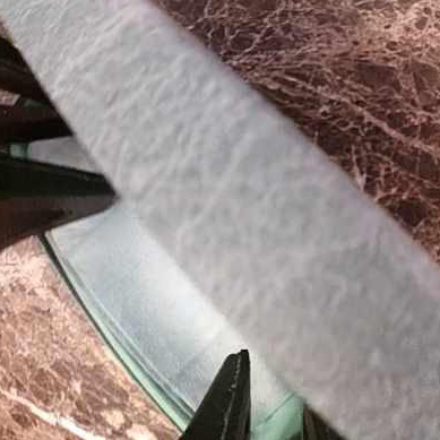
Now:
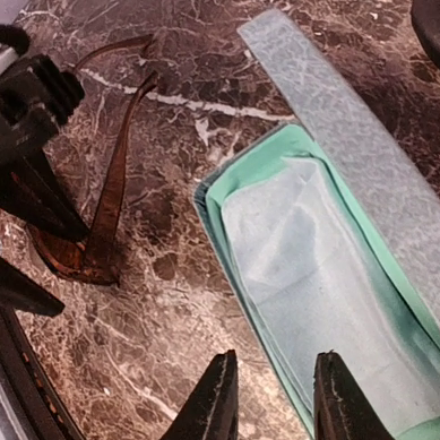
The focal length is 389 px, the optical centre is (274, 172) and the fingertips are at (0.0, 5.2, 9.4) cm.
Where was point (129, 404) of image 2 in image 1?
[4, 411]
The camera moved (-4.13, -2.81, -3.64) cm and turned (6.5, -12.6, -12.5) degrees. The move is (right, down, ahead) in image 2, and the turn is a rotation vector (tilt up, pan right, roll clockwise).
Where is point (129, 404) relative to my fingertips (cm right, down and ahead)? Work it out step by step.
Same point in image 1: (4, 411)
Lens distortion: too large to triangulate
Estimated depth ≈ 18.3 cm
Right of the camera ≈ -8.2 cm
Down from the camera ≈ 13.1 cm
Offset = (right, down, depth) − fingertips = (-8.2, 13.1, 18.3) − (0.0, 5.2, 9.4) = (-8.2, 7.9, 8.9) cm
Would closing now pinch that exact spot? no
